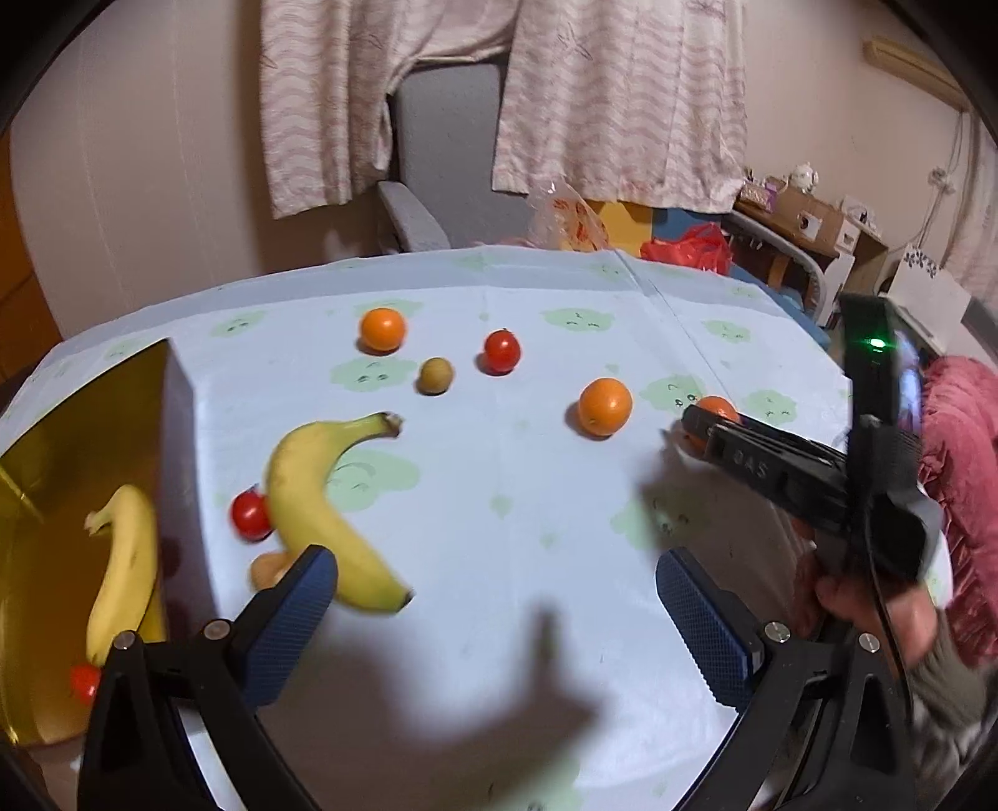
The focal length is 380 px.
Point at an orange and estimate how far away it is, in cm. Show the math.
Pixel: (604, 403)
Edges: (580, 395), (627, 418)
Apparent span = √((627 − 580)² + (418 − 395)²) = 52 px
Physical span ≈ 3.4 cm
Distance = focal length × physical span / apparent span = 380 × 3.4 / 52 = 24.8 cm
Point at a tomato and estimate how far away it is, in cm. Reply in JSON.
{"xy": [247, 511], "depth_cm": 16.7}
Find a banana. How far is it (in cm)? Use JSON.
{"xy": [303, 460], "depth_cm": 18.7}
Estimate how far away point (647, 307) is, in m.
0.373
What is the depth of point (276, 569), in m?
0.146
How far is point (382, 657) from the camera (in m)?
0.145
